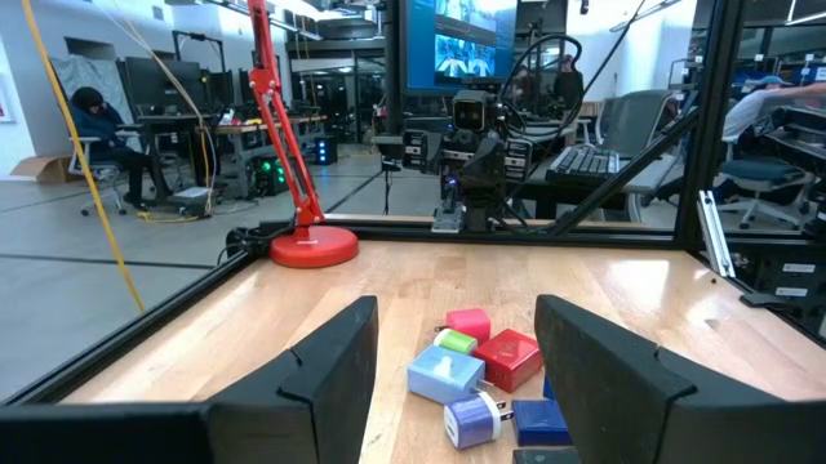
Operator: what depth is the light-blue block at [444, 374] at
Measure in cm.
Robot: 35.5 cm
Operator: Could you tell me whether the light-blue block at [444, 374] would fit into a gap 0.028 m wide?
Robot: no
